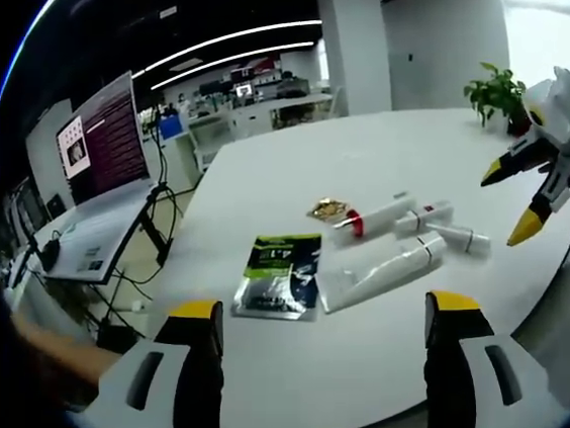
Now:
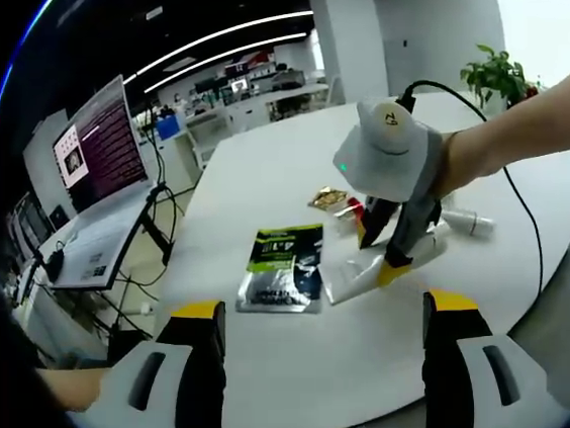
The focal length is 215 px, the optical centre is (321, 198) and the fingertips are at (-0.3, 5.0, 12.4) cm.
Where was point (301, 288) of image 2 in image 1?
[297, 296]
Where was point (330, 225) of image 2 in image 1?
[329, 235]
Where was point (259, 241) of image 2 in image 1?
[257, 247]
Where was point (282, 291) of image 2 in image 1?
[278, 298]
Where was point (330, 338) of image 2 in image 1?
[327, 345]
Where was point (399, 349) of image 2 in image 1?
[398, 356]
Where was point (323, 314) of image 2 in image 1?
[318, 322]
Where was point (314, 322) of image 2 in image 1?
[310, 329]
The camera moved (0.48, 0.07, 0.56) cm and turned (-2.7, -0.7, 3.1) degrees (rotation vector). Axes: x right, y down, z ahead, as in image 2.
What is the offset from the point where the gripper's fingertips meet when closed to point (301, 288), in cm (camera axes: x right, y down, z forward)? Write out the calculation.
Match in image 1: (297, 296)
Lens distortion: small
With the camera's turn undone = (297, 296) rotated by (2.7, 0.7, -3.1) degrees = (305, 285)
Shift in x = 305 - 301 = 4 px, too small to triangulate
Depth by eye ~ 26.4 cm
Right of the camera ~ -2.6 cm
Down from the camera ~ 11.8 cm
From the fingertips = (right, down, depth) - fingertips = (-2.6, 11.8, 26.4) - (-0.3, 5.0, 12.4) = (-2.3, 6.8, 14.0) cm
Between the fingers? no
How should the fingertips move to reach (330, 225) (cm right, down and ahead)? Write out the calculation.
Match in image 1: (329, 235)
Lens distortion: small
With the camera's turn undone = (329, 235) rotated by (2.7, 0.7, -3.1) degrees = (333, 224)
Shift in x = 333 - 330 = 3 px, too small to triangulate
Depth by eye ~ 36.0 cm
Right of the camera = (x - centre x) * depth / focal length = (330 - 321) * 36.0 / 215 = 1.5 cm
Down from the camera = (y - centre y) * depth / focal length = (225 - 198) * 36.0 / 215 = 4.5 cm
From the fingertips = (right, down, depth) - fingertips = (1.5, 4.5, 36.0) - (-0.3, 5.0, 12.4) = (1.8, -0.5, 23.6) cm
Between the fingers? no
